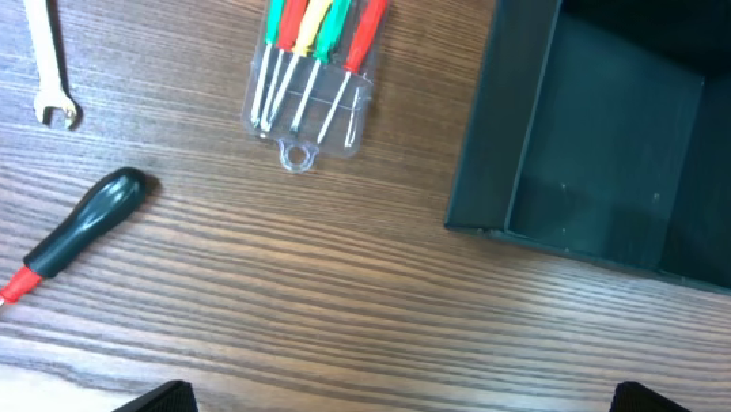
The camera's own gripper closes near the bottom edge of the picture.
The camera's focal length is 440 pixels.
**Question:** Gripper needs to face the small silver wrench at <50, 99>. What's the shift across and up/down? A rough figure will do.
**Answer:** left by 196 mm / up by 39 mm

**Question:** 98 mm forward along the gripper axis — would that still leave it short of the screwdriver at <114, 197>?
**Answer:** yes

**Question:** How far is the container at <621, 157> from the end effector fingertips? A rough figure will do.
**Answer:** 325 mm

**Question:** How far ahead of the fingertips, in the direction they point, is the small silver wrench at <50, 99>? A rough figure will do.
**Answer:** 180 mm

